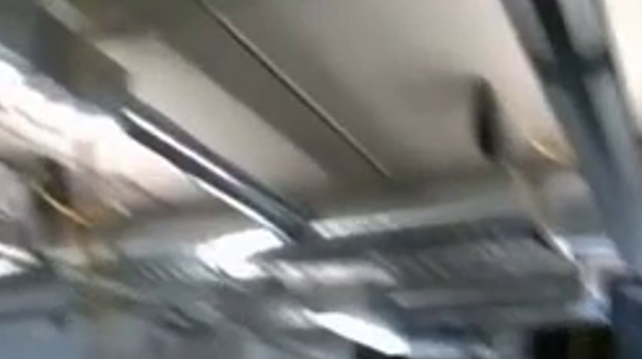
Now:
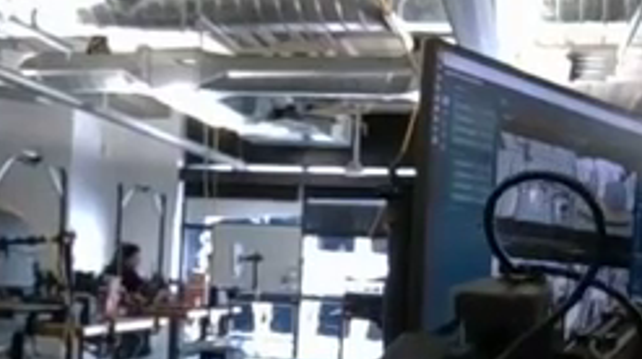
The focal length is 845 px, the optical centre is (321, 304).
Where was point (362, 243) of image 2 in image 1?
out of view
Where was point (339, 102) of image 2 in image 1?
[505, 320]
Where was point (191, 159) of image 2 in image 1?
out of view
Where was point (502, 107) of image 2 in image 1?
out of view
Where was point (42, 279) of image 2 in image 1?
out of view
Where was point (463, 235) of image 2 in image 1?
out of view
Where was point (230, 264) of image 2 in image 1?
out of view
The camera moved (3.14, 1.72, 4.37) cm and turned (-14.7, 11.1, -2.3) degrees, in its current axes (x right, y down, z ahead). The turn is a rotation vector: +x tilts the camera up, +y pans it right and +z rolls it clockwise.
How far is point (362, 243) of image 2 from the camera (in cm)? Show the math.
In image 1: out of view, so can't triangulate
Depth by eye ≈ 518.5 cm
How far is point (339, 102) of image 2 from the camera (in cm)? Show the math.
In image 1: (505, 320)
Lens distortion: small
With the camera's turn undone = (505, 320) rotated by (14.7, -11.1, 2.3) degrees = (344, 105)
Parallax in x = 344 - 339 = 5 px, too small to triangulate
Depth by eye ≈ 535.2 cm
